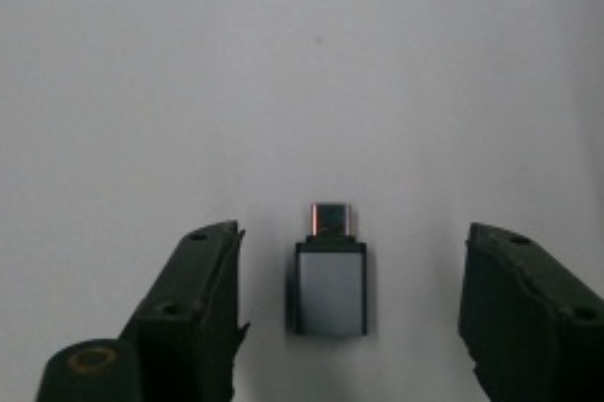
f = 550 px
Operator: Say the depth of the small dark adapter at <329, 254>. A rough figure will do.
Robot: 11cm
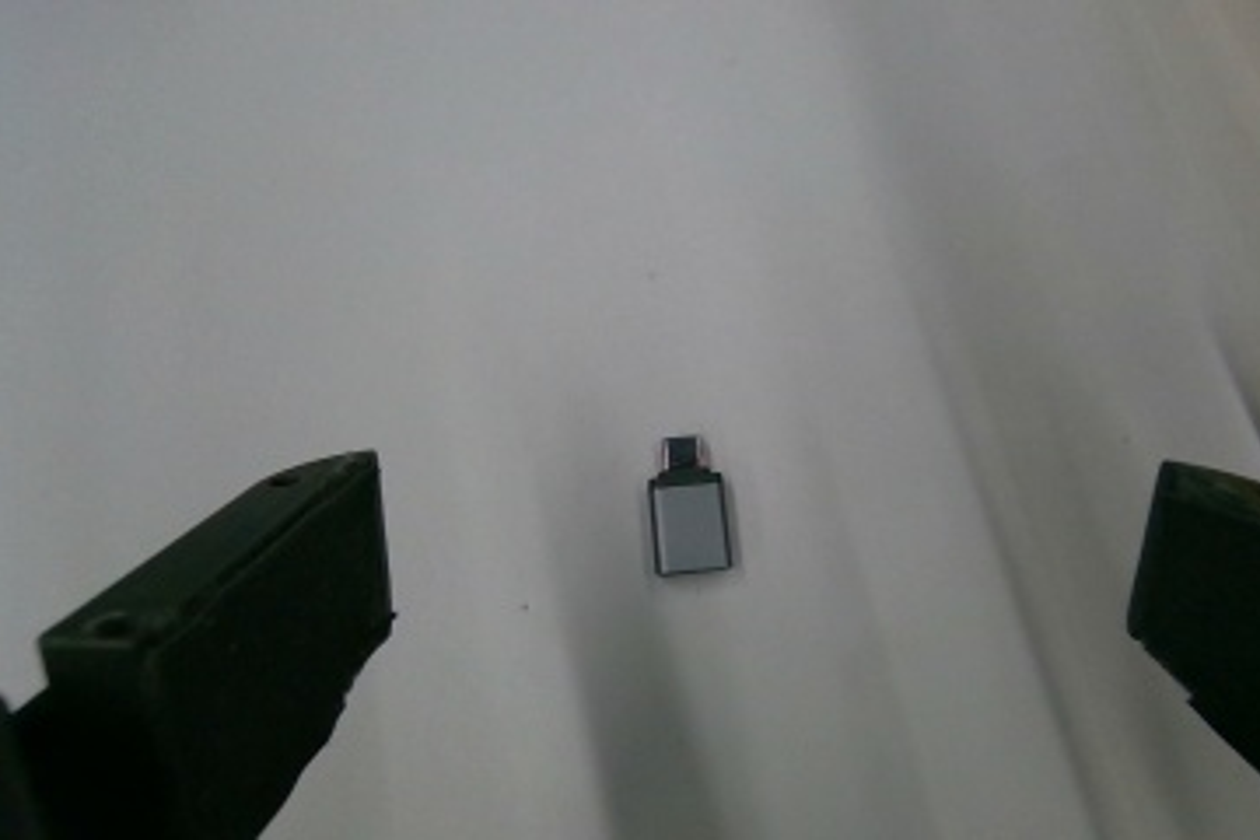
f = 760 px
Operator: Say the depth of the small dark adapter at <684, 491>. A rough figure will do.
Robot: 15cm
